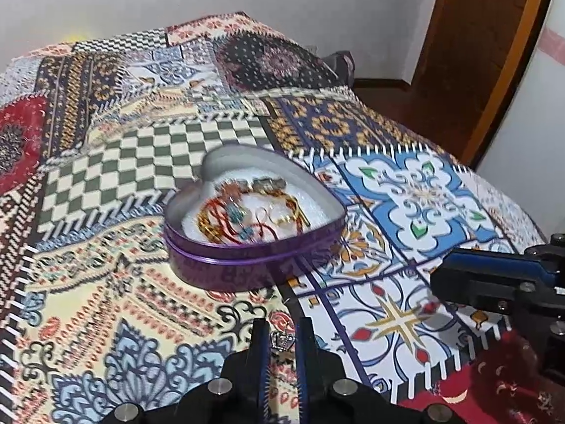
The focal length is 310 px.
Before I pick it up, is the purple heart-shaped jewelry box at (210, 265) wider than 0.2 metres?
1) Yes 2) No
2
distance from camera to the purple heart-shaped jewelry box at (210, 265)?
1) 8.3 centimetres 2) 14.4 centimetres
2
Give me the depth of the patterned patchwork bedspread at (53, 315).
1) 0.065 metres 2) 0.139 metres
2
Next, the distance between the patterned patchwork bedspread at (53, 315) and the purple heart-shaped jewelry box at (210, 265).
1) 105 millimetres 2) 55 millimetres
1
